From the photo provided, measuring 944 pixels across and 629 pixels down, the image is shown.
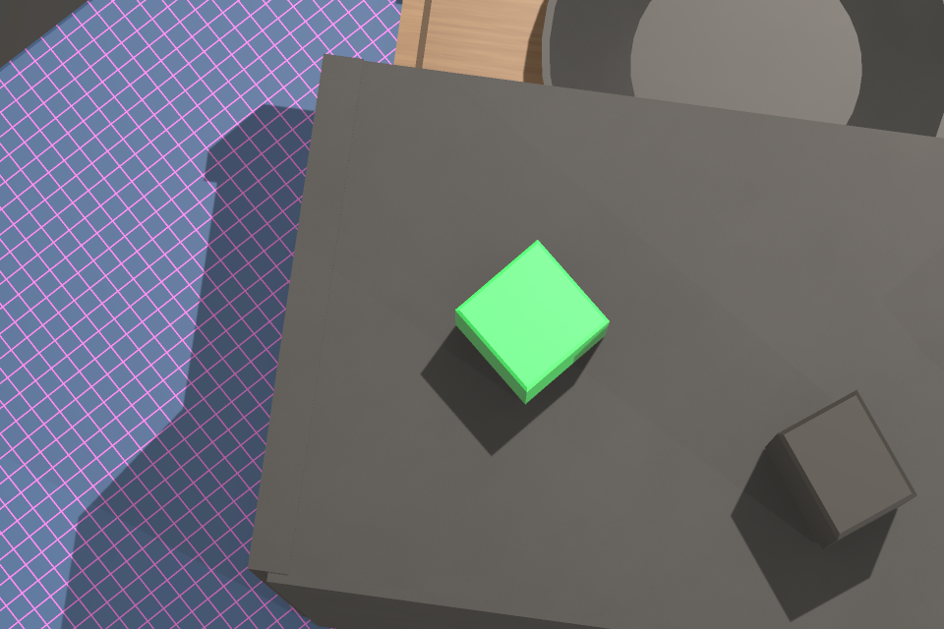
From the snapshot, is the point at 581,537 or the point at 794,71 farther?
the point at 794,71

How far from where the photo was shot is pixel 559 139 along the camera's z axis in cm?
108.7

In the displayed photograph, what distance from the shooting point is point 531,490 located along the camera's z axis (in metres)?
1.069

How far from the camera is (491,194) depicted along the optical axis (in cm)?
108.4

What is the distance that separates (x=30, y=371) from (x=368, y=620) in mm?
247

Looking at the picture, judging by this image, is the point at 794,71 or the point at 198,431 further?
the point at 198,431

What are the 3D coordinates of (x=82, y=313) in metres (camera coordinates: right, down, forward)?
(-0.183, -0.001, 1.432)

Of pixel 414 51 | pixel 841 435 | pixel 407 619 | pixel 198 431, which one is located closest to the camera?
pixel 841 435

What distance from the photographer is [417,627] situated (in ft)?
4.174

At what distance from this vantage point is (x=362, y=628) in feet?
4.475

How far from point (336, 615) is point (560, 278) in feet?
0.908

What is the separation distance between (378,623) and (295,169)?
0.839 feet

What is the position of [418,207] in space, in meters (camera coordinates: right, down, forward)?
(-0.019, -0.038, 1.083)

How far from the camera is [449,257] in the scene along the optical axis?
3.546 ft

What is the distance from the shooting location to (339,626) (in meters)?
1.377

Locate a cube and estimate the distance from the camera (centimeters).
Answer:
(531,321), 104.0 centimeters

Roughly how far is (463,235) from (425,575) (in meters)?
0.121

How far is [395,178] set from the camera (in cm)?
108.5
